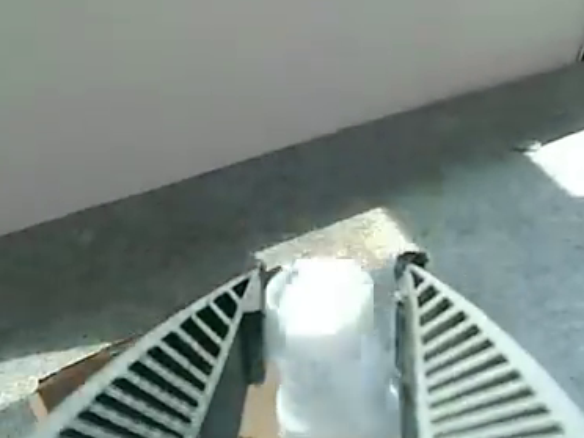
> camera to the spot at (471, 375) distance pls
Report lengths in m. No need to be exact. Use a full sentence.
The estimated depth of the spot at (471, 375) from the camera is 0.10 meters.
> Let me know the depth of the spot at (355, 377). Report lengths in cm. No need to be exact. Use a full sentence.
The distance between the lens and the spot at (355, 377) is 13 centimeters.
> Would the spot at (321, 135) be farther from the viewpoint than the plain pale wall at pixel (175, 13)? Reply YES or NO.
YES.
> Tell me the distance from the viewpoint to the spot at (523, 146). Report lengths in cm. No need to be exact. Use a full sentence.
The spot at (523, 146) lies at roughly 57 centimeters from the camera.
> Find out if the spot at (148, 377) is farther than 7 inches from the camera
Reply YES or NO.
NO.
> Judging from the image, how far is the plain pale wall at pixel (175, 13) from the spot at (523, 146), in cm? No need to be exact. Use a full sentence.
From the plain pale wall at pixel (175, 13) to the spot at (523, 146) it is 30 centimeters.
